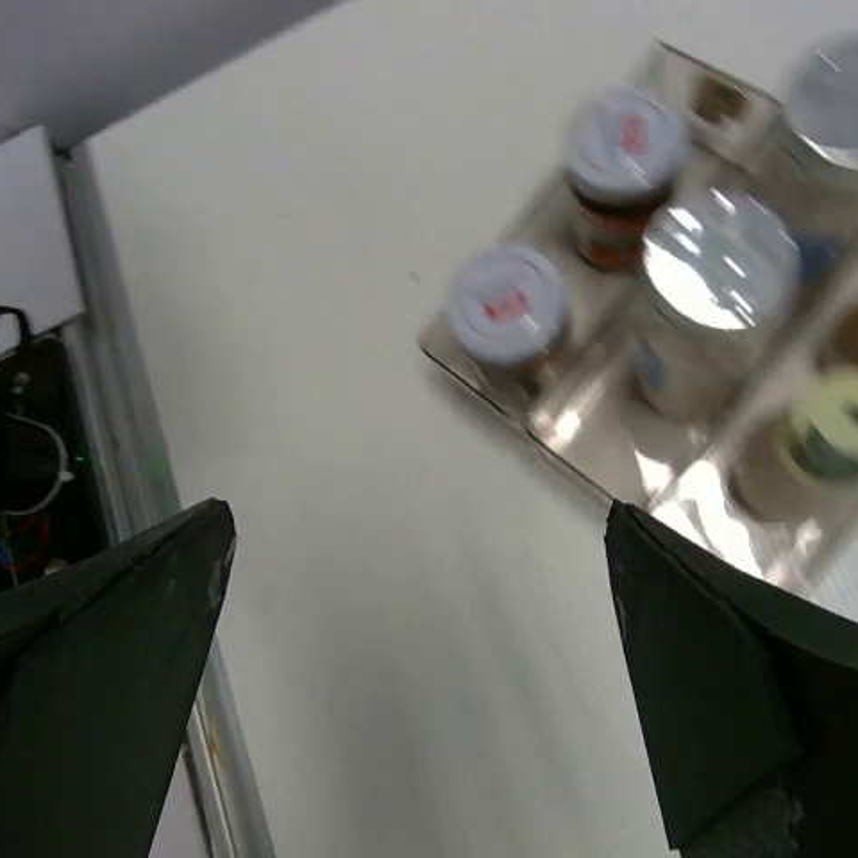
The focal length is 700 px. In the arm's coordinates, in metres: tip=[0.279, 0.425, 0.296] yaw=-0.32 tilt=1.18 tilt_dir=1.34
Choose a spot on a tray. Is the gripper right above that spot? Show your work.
Tray: pixel (646, 460)
Where the gripper would land: (539, 599)
Offset right in the image ≈ 0.065 m
Offset up in the image ≈ 0.078 m
Image right, in the arm's axes = (cos(yaw), sin(yaw)) = (cos(-0.32), sin(-0.32)) = (0.949, -0.315)
Image up, in the arm's axes = (-sin(yaw), cos(yaw)) = (0.315, 0.949)
Move = offset right × image right + offset up × image up = 0.065 × (0.949, -0.315) + 0.078 × (0.315, 0.949) = (0.086, 0.054) m
New position = tip + move = (0.279, 0.425) + (0.086, 0.054) = (0.365, 0.479) m
Distance to move = √(0.086² + 0.054²) = 0.102 m
Lined up (within 0.02 m)? 0.102 ≥ 0.02, so no
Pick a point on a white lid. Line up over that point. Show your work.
White lid: pixel (506, 311)
Where the gripper would land: (539, 599)
Offset right in the image ≈ -0.004 m
Offset up in the image ≈ 0.136 m
Image right, in the arm's axes = (cos(yaw), sin(yaw)) = (cos(-0.32), sin(-0.32)) = (0.949, -0.315)
Image up, in the arm's axes = (-sin(yaw), cos(yaw)) = (0.315, 0.949)
Move = offset right × image right + offset up × image up = -0.004 × (0.949, -0.315) + 0.136 × (0.315, 0.949) = (0.039, 0.130) m
New position = tip + move = (0.279, 0.425) + (0.039, 0.130) = (0.318, 0.555) m
Distance to move = √(0.039² + 0.130²) = 0.136 m
Lined up before moving (within 0.02 m)? 0.136 ≥ 0.02, so no
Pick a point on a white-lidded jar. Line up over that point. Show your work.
White-lidded jar: pixel (721, 254)
Where the gripper would land: (539, 599)
Offset right in the image ≈ 0.089 m
Offset up in the image ≈ 0.121 m
Image right, in the arm's axes = (cos(yaw), sin(yaw)) = (cos(-0.32), sin(-0.32)) = (0.949, -0.315)
Image up, in the arm's axes = (-sin(yaw), cos(yaw)) = (0.315, 0.949)
Move = offset right × image right + offset up × image up = 0.089 × (0.949, -0.315) + 0.121 × (0.315, 0.949) = (0.123, 0.087) m
New position = tip + move = (0.279, 0.425) + (0.123, 0.087) = (0.402, 0.512) m
Distance to move = √(0.123² + 0.087²) = 0.151 m
Lined up before moving (within 0.02 m)? 0.151 ≥ 0.02, so no
